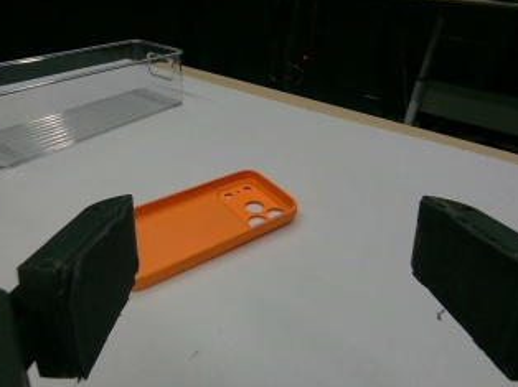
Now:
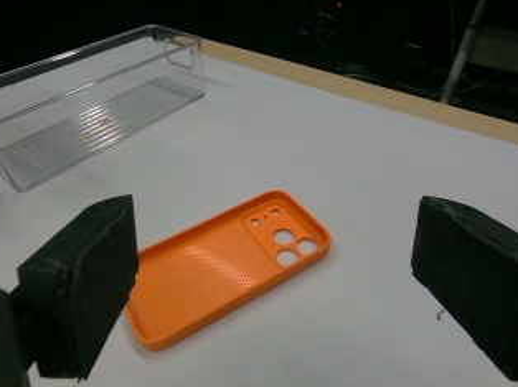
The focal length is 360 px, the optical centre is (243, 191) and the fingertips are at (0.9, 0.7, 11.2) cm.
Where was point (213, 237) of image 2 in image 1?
[190, 206]
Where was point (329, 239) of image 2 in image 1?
[295, 206]
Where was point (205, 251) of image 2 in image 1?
[182, 215]
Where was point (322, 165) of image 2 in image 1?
[290, 156]
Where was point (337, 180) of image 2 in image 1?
[303, 167]
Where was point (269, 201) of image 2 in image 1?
[242, 180]
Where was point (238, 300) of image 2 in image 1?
[210, 251]
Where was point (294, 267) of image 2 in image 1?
[262, 226]
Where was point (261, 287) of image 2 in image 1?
[231, 241]
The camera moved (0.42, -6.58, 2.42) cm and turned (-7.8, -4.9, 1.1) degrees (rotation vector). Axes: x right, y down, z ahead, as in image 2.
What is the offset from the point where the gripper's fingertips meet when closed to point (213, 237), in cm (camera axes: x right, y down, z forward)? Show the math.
In image 1: (190, 206)
Lens distortion: small
Corrected for the turn = (190, 206) rotated by (7.8, 4.9, -1.1) degrees = (221, 158)
Disparity in y = 158 − 237 = -79 px
Pixels from centre = 158 − 191 = -33 px
Depth = (focal length × move down − pixels from centre × move ahead) ÷ disparity = (360 × (-6.58) − (-33) × 2.42) ÷ (-79) = (-2368.8 − (-79.86)) ÷ (-79) = -2288.94 ÷ (-79) = 29.0 cm
Right of the camera = (x − centre x) × depth ÷ focal length = (213 − 243) × 29.0 ÷ 360 = -2.4 cm
Down from the camera = (y − centre y) × depth ÷ focal length = (237 − 191) × 29.0 ÷ 360 = 3.7 cm
Offset = (right, down, depth) − fingertips = (-2.4, 3.7, 29.0) − (0.9, 0.7, 11.2) = (-3.3, 3.0, 17.8) cm
Between the fingers? no
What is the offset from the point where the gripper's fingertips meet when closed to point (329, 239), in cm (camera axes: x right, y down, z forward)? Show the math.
In image 1: (295, 206)
Lens distortion: small
Corrected for the turn = (295, 206) rotated by (7.8, 4.9, -1.1) degrees = (327, 155)
Disparity in y = 155 − 239 = -84 px
Pixels from centre = 155 − 191 = -36 px
Depth = (focal length × move down − pixels from centre × move ahead) ÷ disparity = (360 × (-6.58) − (-36) × 2.42) ÷ (-84) = (-2368.8 − (-87.12)) ÷ (-84) = -2281.68 ÷ (-84) = 27.2 cm
Right of the camera = (x − centre x) × depth ÷ focal length = (329 − 243) × 27.2 ÷ 360 = 6.5 cm
Down from the camera = (y − centre y) × depth ÷ focal length = (239 − 191) × 27.2 ÷ 360 = 3.6 cm
Offset = (right, down, depth) − fingertips = (6.5, 3.6, 27.2) − (0.9, 0.7, 11.2) = (5.6, 2.9, 16.0) cm
Between the fingers? no
